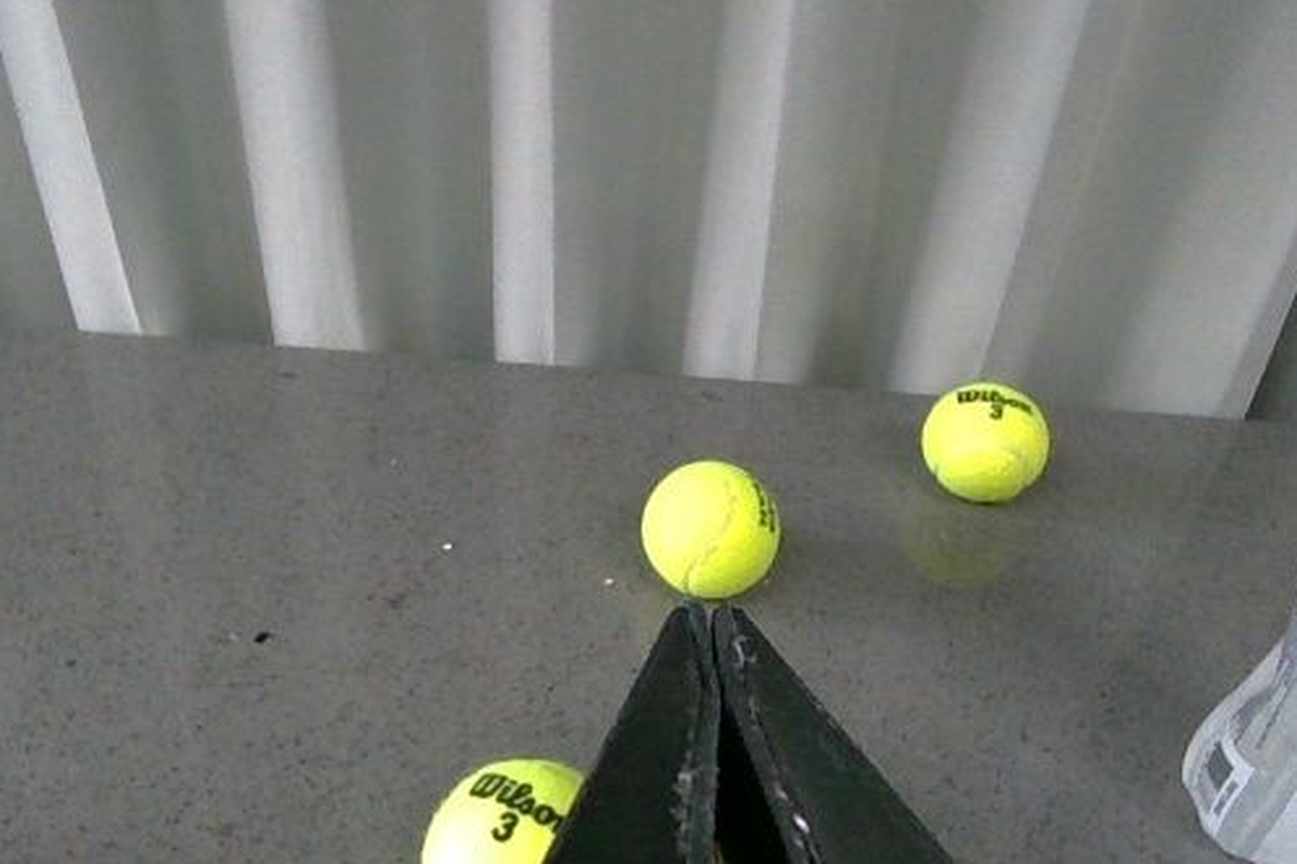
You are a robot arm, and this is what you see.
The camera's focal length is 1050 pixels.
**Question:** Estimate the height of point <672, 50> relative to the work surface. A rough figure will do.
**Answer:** 21 centimeters

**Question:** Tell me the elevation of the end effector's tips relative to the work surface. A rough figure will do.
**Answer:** 27 centimeters

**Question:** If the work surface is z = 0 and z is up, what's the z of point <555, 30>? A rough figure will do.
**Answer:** 22 centimeters

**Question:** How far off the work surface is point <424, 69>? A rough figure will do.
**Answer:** 19 centimeters

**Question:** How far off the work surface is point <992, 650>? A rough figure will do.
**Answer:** 0 centimeters

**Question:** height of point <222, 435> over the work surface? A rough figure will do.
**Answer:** 0 centimeters

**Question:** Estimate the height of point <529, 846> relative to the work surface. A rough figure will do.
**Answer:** 6 centimeters

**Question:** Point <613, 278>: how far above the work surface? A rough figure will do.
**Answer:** 6 centimeters

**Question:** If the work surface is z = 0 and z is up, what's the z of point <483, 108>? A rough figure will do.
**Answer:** 17 centimeters

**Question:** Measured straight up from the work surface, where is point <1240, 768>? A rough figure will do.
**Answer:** 5 centimeters

